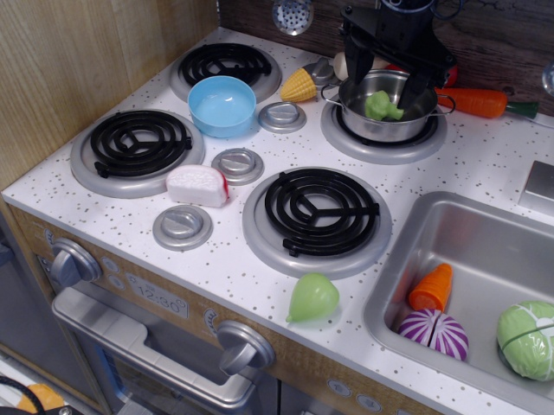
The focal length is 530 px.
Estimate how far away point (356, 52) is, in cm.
44.8
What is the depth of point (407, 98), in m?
0.455
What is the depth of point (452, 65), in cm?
40.9
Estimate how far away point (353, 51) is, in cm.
44.9
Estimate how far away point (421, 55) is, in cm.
41.4
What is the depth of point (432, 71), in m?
0.426
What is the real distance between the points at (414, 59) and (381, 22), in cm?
4.9
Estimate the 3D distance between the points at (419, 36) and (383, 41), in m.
0.029
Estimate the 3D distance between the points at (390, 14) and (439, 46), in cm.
5.2
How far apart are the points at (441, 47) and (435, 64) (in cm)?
1.7
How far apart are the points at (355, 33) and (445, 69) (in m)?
0.083
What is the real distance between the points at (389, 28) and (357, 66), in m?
0.062
